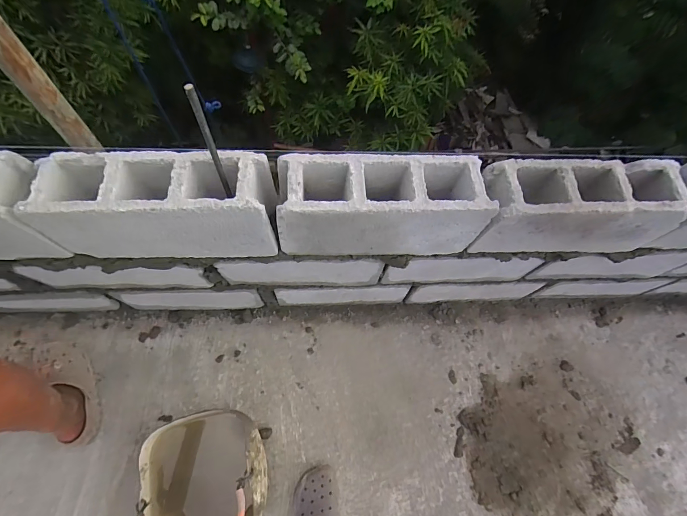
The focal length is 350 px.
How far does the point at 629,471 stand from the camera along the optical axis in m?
1.005

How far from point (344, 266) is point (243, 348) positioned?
0.477m

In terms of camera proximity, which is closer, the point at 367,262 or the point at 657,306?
the point at 367,262

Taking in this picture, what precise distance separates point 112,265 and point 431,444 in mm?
949

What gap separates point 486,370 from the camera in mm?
1097

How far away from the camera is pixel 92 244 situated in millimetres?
667

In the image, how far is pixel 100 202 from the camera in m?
0.551

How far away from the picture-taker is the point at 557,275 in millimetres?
965

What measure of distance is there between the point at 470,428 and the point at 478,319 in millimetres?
333

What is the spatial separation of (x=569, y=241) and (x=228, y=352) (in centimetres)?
95.8

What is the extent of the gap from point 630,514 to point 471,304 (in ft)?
2.282

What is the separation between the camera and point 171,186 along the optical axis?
57.5 cm

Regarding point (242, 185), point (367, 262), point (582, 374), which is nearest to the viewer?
point (242, 185)

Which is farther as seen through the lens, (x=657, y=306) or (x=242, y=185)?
(x=657, y=306)

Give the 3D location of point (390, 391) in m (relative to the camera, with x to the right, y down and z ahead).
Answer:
(0.146, 0.410, 1.070)

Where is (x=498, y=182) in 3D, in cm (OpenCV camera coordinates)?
(29.8, -14.4, 66.6)

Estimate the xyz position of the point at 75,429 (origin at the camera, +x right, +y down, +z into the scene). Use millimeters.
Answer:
(-706, 453, 917)

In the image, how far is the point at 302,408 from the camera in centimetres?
102.7

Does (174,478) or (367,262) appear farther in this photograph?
(174,478)

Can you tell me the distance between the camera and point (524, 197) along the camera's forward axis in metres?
0.641

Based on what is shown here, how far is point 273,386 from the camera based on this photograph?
104.6 cm

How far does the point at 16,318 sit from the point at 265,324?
74.9cm

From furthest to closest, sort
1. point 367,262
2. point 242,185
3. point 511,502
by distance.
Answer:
1. point 511,502
2. point 367,262
3. point 242,185
